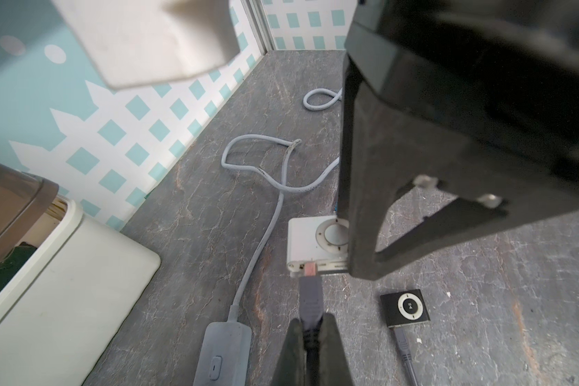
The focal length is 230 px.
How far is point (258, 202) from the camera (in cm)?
35.7
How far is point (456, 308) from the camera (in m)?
0.230
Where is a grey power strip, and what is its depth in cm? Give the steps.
Position in the image: (220, 377)
Edge pixels: (197, 364), (246, 371)
Apparent span = sqrt((246 - 197)^2 + (371 - 364)^2) = 49 px
Actual span ≈ 4.9 cm
Distance = focal length * actual span / apparent span = 230 * 4.9 / 49 = 23.0 cm
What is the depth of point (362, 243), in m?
0.092
